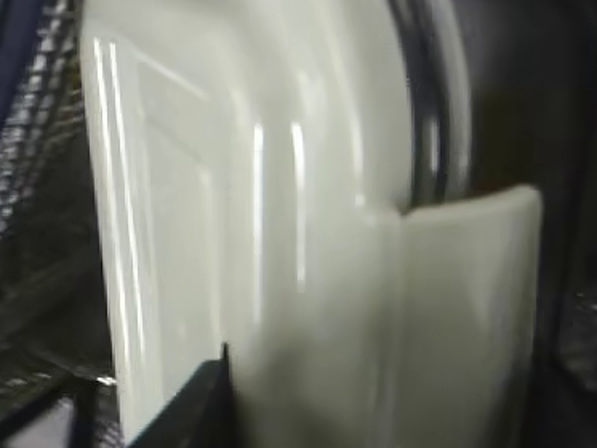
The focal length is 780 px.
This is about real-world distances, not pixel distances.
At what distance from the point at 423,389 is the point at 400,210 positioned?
2.2 cm

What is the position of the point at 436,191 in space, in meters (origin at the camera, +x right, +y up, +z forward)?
(0.016, 0.004, 0.089)

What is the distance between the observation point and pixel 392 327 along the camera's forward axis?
0.287ft

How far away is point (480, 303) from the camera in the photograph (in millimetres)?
88

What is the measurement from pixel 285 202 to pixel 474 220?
22 mm

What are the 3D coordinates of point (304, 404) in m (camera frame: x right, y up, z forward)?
(0.001, -0.022, 0.096)

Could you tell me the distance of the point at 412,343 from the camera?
8.8cm

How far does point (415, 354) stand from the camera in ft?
0.29

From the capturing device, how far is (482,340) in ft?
0.29

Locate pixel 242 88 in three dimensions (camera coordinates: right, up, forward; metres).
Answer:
(-0.006, 0.016, 0.094)

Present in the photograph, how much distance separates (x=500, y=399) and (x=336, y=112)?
1.61 inches

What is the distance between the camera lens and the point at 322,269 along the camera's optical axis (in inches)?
3.55

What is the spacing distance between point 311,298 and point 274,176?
15 mm

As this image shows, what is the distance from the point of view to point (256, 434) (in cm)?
10.4

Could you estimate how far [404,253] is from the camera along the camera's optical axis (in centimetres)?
8.5

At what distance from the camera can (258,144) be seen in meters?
0.09
